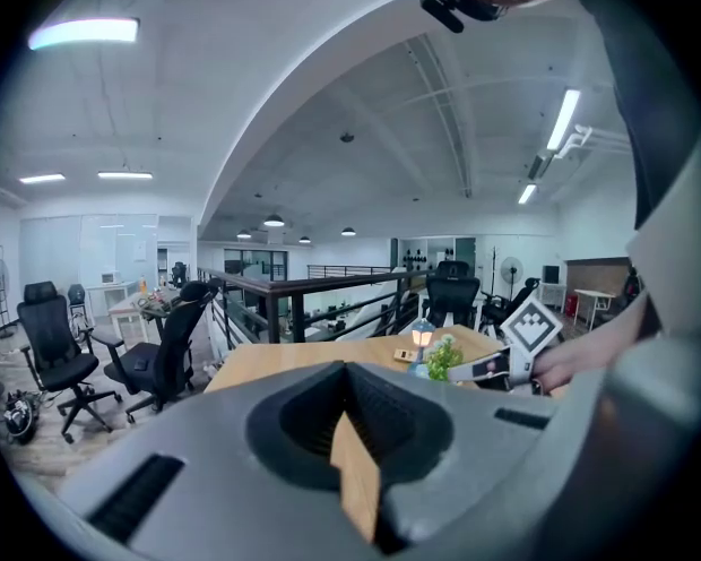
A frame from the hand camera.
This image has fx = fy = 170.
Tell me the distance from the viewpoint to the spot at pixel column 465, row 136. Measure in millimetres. 2148 mm
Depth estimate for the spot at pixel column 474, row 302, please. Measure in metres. 1.700 m
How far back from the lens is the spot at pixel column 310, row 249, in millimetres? 6660 mm
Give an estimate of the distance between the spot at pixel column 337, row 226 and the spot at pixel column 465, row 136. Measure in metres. 4.854 m
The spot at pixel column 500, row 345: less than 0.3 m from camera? No
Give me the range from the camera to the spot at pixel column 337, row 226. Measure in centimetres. 623.9 cm
